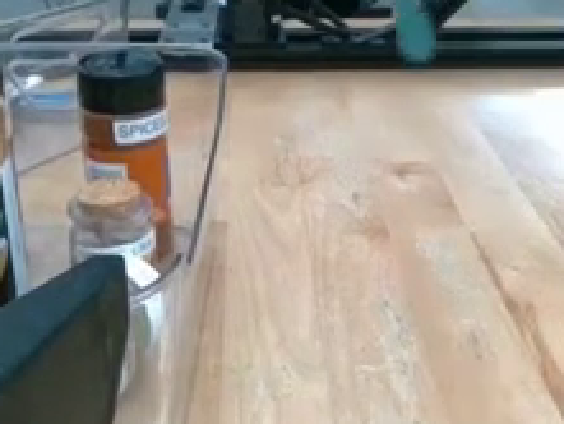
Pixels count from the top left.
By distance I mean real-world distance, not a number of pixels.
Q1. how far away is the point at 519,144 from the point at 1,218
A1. 382 mm

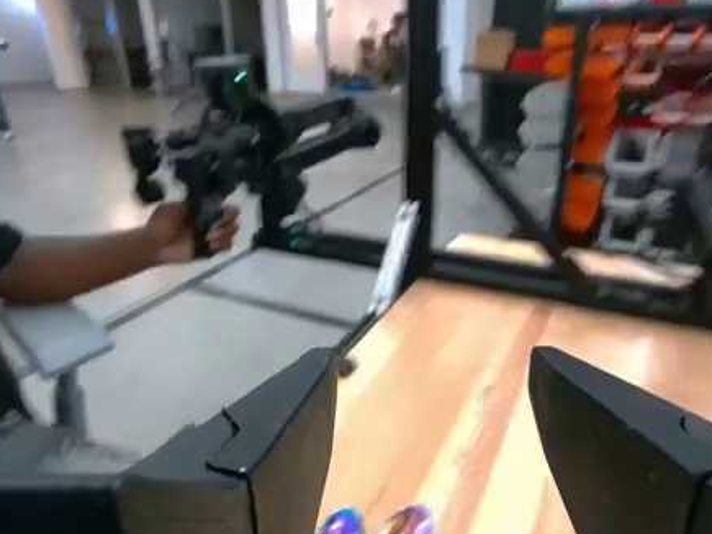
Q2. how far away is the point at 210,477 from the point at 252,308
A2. 2501 mm

